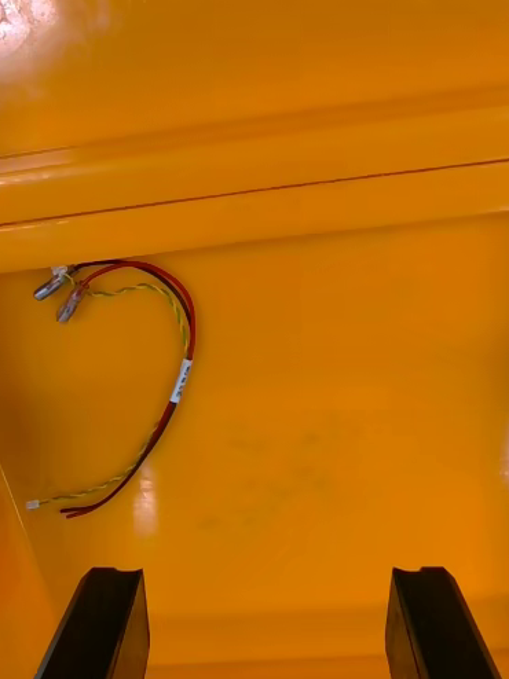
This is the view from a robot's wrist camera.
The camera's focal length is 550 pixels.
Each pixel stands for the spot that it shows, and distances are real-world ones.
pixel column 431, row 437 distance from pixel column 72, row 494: 7.4 inches
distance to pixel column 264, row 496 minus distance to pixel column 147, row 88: 2.9 inches
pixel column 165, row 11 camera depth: 7.9 inches
